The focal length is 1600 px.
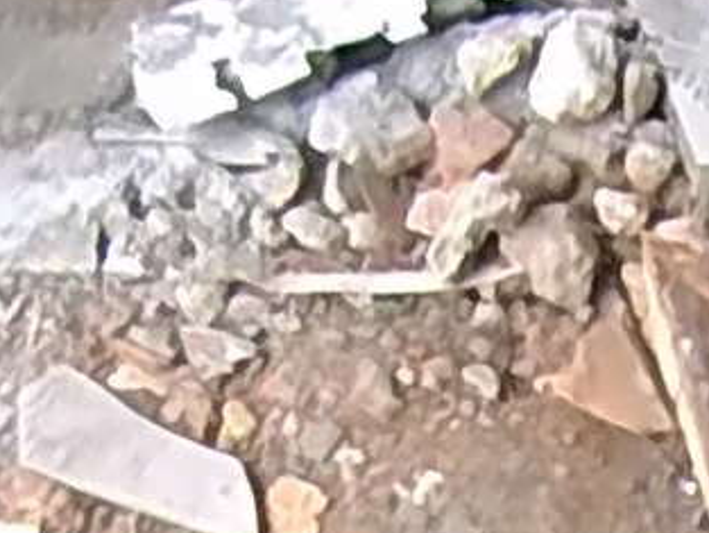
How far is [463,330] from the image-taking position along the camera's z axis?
75.6cm

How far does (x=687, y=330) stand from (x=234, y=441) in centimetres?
20.7

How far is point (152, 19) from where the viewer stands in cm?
86.0

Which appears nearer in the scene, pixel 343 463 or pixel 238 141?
pixel 343 463

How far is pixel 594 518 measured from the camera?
2.291 feet

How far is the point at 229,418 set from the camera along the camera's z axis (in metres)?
0.72

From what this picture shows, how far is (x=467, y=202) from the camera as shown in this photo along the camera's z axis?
76.5cm

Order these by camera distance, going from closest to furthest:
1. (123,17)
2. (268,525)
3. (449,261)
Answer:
(268,525) → (449,261) → (123,17)

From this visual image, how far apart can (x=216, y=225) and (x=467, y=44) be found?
173 millimetres

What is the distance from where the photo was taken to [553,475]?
70.9cm

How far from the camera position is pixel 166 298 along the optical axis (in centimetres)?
75.9

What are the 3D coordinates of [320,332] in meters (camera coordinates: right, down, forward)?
(-0.016, 0.030, 0.744)

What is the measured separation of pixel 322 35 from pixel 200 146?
0.305ft

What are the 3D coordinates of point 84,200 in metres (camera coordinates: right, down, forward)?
(-0.133, -0.033, 0.794)

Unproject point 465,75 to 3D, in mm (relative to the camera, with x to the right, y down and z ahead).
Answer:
(59, -100, 840)

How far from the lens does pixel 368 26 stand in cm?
84.9

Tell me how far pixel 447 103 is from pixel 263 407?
19.5cm

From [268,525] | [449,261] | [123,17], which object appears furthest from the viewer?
[123,17]

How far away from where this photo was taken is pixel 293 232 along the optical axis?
783mm

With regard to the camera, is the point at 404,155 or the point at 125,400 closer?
the point at 125,400

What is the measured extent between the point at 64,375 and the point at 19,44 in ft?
0.69

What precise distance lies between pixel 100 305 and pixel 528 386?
0.669ft
